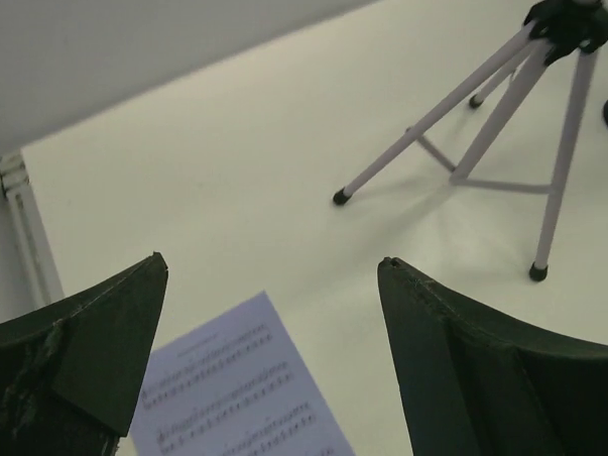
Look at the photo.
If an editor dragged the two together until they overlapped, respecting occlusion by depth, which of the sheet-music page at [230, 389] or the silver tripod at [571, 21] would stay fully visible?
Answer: the silver tripod
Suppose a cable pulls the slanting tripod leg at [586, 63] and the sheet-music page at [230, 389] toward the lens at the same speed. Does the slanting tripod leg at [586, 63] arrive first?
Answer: yes
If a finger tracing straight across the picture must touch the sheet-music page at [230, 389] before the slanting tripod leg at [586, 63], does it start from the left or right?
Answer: left
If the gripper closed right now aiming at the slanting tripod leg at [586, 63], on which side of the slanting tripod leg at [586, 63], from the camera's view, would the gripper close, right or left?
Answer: left
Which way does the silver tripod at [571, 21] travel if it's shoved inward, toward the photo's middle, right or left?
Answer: left
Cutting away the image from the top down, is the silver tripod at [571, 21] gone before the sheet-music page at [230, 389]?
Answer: yes
